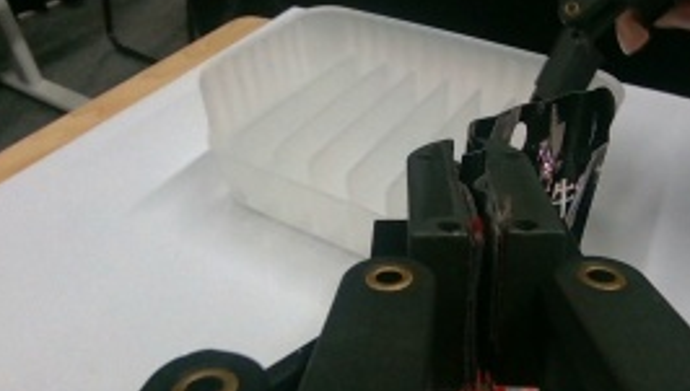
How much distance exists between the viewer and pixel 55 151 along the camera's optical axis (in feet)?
1.504

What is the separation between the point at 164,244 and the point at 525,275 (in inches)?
12.87

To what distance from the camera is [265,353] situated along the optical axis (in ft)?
1.009

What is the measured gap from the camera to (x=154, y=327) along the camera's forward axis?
32.7 cm

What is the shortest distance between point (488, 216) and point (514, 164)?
0.016 m

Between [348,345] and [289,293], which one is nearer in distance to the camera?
[348,345]

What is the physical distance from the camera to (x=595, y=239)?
347 millimetres

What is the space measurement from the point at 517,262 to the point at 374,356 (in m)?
0.028

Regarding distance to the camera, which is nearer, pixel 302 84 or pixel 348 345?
pixel 348 345

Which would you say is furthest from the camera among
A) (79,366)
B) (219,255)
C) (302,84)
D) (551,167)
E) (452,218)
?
(302,84)

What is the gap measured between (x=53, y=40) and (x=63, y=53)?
0.428 ft

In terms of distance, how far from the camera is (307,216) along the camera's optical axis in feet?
1.147

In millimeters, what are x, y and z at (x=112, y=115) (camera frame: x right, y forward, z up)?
(-197, 505, 70)

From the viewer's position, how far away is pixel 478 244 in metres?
0.082

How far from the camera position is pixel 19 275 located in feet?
1.192

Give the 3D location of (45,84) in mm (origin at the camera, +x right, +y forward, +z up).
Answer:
(-870, 1742, 329)

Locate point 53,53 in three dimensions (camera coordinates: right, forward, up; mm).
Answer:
(-972, 1989, 482)

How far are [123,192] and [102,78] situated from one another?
5.202 ft

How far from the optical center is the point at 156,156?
445mm

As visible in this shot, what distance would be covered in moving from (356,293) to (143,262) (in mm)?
319

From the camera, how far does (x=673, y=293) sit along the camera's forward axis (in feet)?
1.020

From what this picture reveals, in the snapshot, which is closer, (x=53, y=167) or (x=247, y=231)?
(x=247, y=231)

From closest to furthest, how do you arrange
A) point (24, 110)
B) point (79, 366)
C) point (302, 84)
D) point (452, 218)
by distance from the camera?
point (452, 218), point (79, 366), point (302, 84), point (24, 110)
